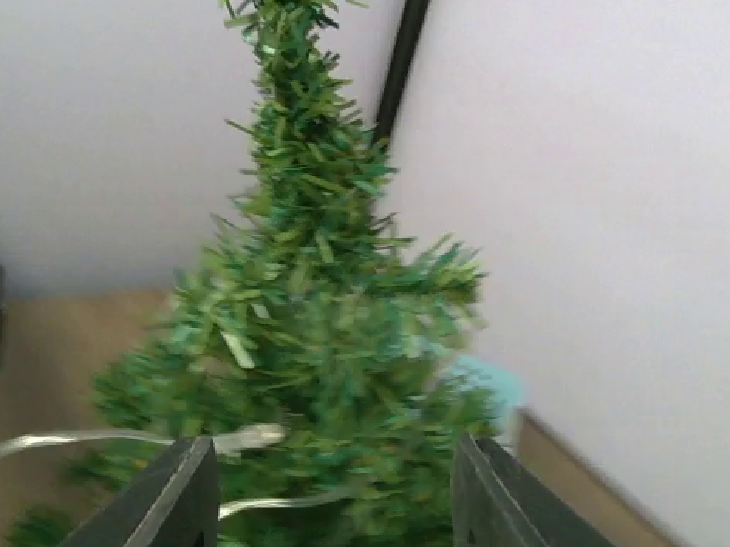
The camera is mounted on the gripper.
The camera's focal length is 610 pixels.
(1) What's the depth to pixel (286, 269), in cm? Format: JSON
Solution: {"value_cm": 19.7}
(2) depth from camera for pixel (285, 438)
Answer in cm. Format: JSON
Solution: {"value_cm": 20.0}
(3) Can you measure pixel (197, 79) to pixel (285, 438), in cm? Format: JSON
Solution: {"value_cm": 72.1}
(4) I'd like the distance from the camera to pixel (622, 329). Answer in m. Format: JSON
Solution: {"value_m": 0.749}
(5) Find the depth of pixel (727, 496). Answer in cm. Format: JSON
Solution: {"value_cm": 67.5}
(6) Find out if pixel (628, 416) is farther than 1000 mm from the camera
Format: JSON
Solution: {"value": false}
